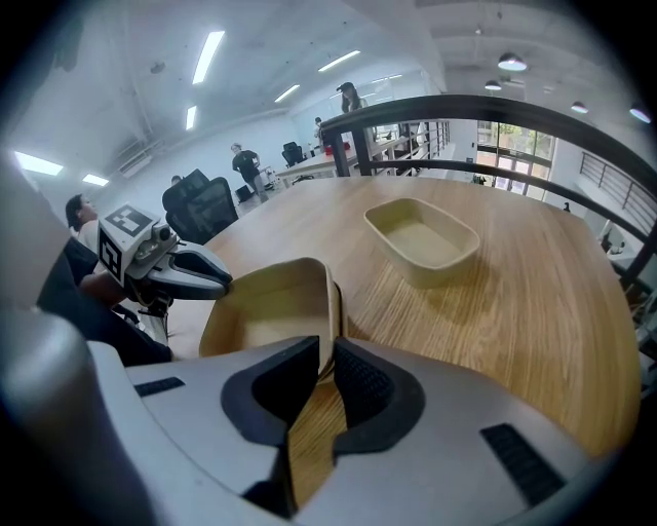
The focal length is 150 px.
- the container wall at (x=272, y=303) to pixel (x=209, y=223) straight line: 110 cm
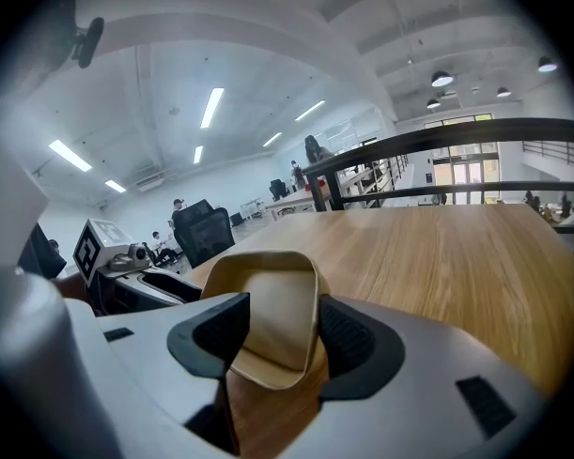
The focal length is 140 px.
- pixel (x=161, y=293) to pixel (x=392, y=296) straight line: 34 cm
